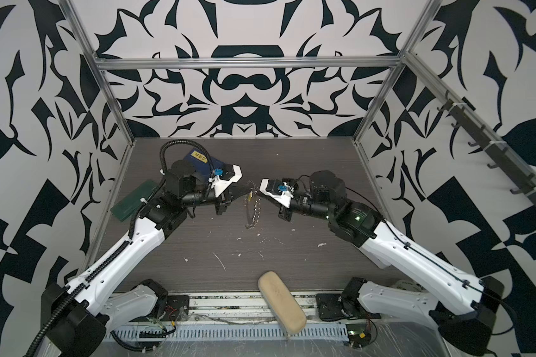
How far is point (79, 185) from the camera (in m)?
0.88
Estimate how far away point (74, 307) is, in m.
0.39
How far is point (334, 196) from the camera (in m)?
0.50
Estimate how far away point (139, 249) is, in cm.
46.7
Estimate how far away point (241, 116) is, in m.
1.18
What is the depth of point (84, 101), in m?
0.91
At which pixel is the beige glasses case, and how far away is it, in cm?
(292, 318), 70.2 cm
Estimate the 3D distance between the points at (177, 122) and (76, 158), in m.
0.48
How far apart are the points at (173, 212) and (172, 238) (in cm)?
42.3
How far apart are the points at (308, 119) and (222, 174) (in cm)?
78.7
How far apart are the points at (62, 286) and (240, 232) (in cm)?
60.4
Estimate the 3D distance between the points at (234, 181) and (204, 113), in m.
0.67
